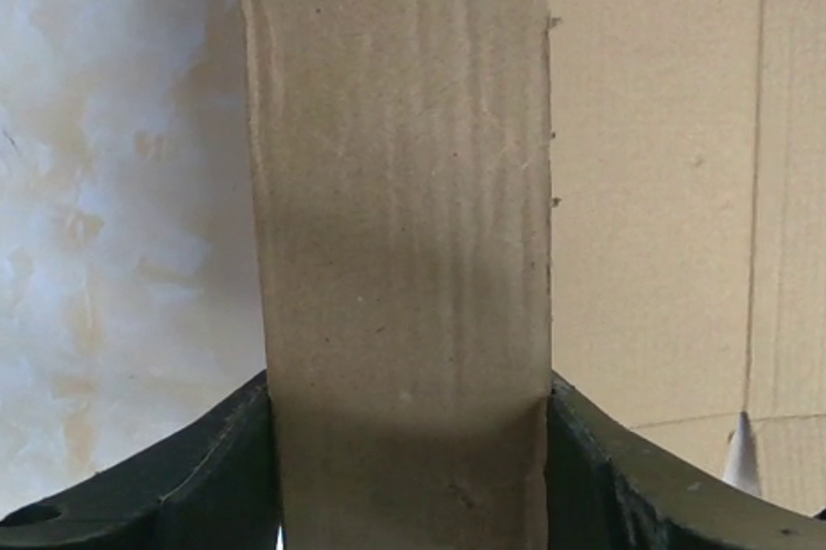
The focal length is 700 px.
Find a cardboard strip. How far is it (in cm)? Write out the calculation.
Pixel: (405, 224)
Edge pixels: (261, 272), (550, 269)
Apparent size = √((550 − 261)² + (272 − 269)²) = 289 px
Physical size ≈ 4.8 cm
Depth = focal length × physical size ÷ apparent size = 700 × 4.8 ÷ 289 = 11.6 cm
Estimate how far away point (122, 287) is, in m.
0.199
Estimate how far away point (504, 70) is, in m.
0.109
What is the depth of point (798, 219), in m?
0.230
